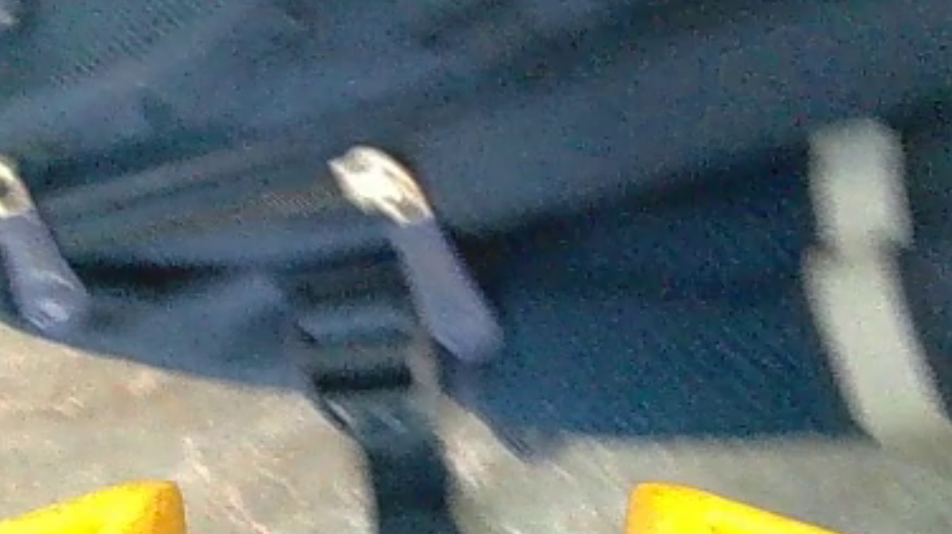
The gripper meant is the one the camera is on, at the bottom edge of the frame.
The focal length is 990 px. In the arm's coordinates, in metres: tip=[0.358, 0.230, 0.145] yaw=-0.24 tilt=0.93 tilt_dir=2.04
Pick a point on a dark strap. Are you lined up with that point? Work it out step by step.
Dark strap: at (358, 345)
Spot straight below the gripper: (848, 444)
Gap right in the picture ≈ -0.070 m
Gap up in the picture ≈ 0.019 m
Picture right, in the arm's axes = (cos(yaw), sin(yaw)) = (cos(-0.24), sin(-0.24)) = (0.971, -0.238)
Picture up, in the arm's axes = (-sin(yaw), cos(yaw)) = (0.238, 0.971)
Move = gap right × picture right + gap up × picture up = -0.070 × (0.971, -0.238) + 0.019 × (0.238, 0.971) = (-0.063, 0.035) m
Target = tip + move = (0.358, 0.230) + (-0.063, 0.035) = (0.295, 0.265) m
Distance to move = √((-0.063)² + 0.035²) = 0.072 m
Lined up (within 0.02 m)? 0.072 ≥ 0.02, so no
